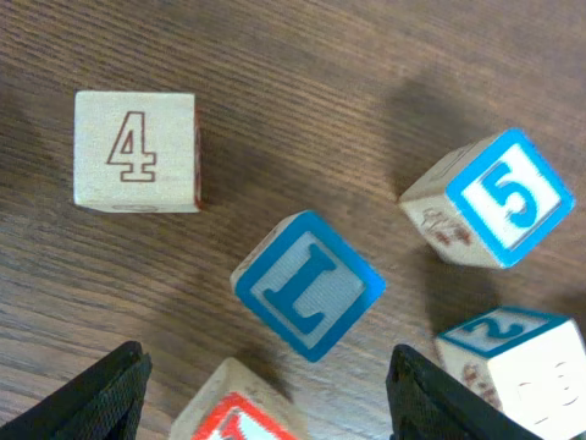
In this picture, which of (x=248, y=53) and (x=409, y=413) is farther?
(x=248, y=53)

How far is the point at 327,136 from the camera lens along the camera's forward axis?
14.2cm

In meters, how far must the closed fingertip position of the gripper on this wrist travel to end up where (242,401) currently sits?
0.014

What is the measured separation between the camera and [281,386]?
0.134 metres

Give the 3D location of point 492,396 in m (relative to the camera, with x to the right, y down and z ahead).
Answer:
(0.057, 0.051, 0.118)

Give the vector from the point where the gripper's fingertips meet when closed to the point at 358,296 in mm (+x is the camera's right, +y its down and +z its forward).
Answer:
(24, -14, 12)

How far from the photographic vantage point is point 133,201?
100 millimetres

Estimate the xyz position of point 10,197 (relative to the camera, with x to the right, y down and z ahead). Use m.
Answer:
(-0.092, -0.007, 0.121)

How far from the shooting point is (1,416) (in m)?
0.117

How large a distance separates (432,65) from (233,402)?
0.440 ft

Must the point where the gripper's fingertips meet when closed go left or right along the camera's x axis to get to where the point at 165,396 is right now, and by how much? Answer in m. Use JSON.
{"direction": "left", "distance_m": 0.035}

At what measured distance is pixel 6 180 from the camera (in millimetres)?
121

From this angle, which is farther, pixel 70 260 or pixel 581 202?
pixel 581 202

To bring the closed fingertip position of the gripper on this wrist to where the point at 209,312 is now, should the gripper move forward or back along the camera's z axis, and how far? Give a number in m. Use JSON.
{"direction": "forward", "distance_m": 0.036}

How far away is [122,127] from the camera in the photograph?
0.325 ft

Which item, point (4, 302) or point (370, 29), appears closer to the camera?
point (4, 302)

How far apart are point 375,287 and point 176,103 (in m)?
0.072

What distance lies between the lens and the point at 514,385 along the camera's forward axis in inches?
4.55

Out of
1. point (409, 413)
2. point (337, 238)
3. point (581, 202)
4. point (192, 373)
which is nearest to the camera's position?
point (409, 413)

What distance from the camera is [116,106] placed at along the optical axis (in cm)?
9.9

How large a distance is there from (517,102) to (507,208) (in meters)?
0.063

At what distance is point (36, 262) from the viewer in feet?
0.399

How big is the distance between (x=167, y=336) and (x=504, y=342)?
104 millimetres

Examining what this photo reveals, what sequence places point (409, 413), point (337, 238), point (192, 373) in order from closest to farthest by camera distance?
1. point (409, 413)
2. point (337, 238)
3. point (192, 373)

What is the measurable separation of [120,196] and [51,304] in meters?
0.053

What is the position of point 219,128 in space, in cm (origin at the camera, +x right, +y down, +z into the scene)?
(-2.6, -3.1, 13.5)

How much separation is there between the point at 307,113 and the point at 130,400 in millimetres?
104
